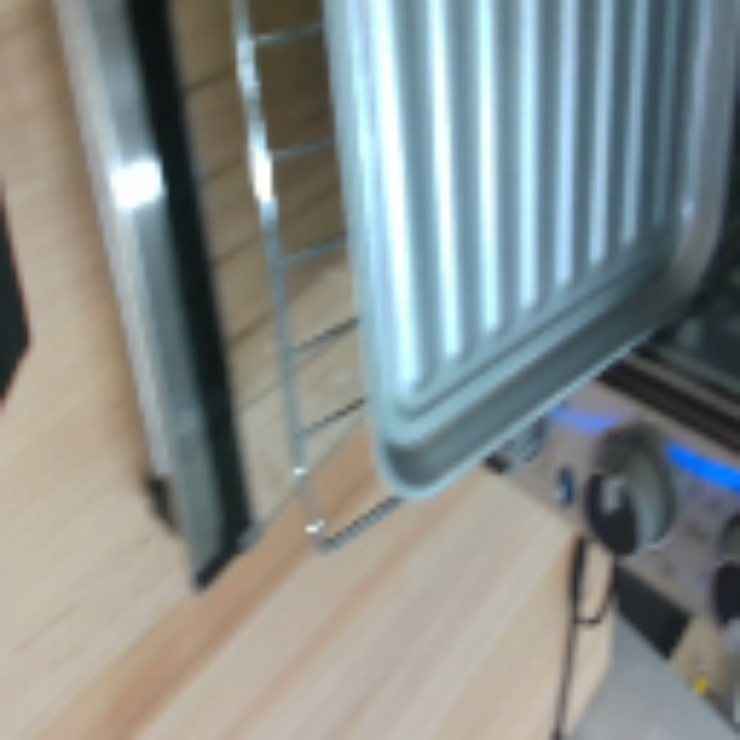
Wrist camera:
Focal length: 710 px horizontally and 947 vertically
> Find the distance between pixel (x=274, y=563) and the camera. (in cm)
34.4 centimetres
> Find the distance between pixel (x=228, y=95) and the camera. (in cm)
25.7 centimetres
> Find the distance between pixel (x=667, y=309) and the camera. (in cm)
32.5 centimetres
> Find the distance between pixel (x=106, y=552) and the camera. (in cm)
27.3 centimetres
> Find the distance between pixel (x=43, y=274) and the camera. (in cm)
23.4 centimetres
> Find the distance between pixel (x=60, y=436) and the camera. (in cm)
25.0 centimetres
> Depth estimate for pixel (x=303, y=286), please. (in cm)
30.7 centimetres
